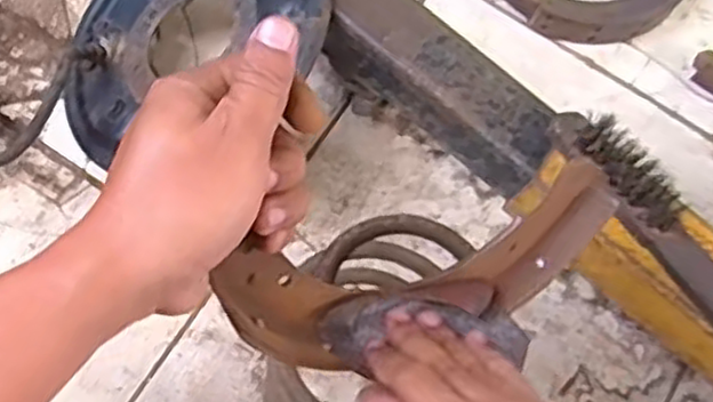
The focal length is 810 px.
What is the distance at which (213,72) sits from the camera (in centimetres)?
32.8

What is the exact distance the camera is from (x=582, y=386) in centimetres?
77.5

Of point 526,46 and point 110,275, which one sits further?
point 526,46

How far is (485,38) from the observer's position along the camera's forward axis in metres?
0.876

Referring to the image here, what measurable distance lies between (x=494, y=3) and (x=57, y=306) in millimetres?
701

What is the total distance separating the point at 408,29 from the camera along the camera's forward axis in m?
0.664

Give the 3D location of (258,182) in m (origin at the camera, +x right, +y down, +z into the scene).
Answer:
(-0.038, -0.007, 0.311)

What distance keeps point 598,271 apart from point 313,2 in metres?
0.312

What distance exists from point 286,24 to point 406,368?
6.68 inches

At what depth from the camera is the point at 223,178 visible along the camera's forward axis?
29.8 centimetres

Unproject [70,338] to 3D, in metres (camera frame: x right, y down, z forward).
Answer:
(-0.102, 0.049, 0.278)

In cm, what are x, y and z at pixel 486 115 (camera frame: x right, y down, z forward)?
(10.1, -6.8, 65.8)

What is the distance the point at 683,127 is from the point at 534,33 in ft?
0.595

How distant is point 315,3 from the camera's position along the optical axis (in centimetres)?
65.3

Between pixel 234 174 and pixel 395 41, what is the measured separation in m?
0.385

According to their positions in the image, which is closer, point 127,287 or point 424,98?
point 127,287

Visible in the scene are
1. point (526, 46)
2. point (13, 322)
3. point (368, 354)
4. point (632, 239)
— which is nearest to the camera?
point (13, 322)

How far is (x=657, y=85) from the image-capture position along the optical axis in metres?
0.882

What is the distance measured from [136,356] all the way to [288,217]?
1.420ft

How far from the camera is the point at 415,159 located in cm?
81.5

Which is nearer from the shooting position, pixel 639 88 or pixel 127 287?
pixel 127 287

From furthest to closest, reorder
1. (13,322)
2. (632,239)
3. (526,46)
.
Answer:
1. (526,46)
2. (632,239)
3. (13,322)

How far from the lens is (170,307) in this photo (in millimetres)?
319
